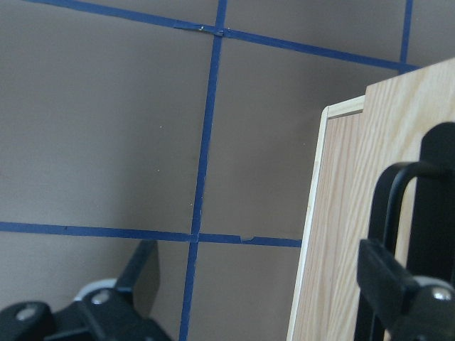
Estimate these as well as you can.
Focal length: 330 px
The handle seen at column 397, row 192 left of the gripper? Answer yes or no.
no
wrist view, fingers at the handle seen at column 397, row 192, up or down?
up
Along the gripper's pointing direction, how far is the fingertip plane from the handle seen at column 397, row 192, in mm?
6 mm
